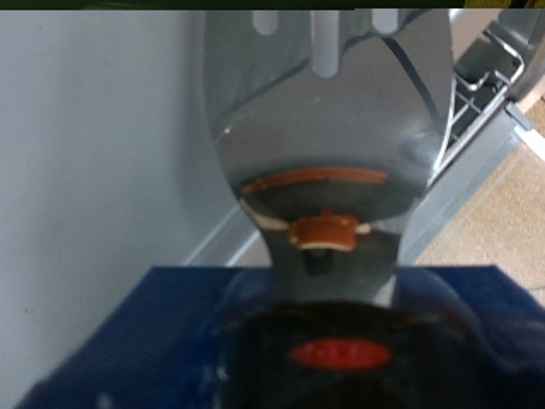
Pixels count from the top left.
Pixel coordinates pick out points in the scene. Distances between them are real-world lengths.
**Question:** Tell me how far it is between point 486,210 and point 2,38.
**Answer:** 33.0 centimeters

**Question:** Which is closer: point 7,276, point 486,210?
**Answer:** point 7,276

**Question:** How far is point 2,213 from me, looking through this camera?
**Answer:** 15.7 centimeters

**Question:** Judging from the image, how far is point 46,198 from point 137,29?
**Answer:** 5.8 centimeters

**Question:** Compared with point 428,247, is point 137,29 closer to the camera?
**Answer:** yes

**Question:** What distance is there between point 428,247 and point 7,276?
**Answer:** 23.9 centimeters

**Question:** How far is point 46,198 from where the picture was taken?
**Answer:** 15.7 centimeters

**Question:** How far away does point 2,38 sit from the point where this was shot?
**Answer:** 16.6 centimeters

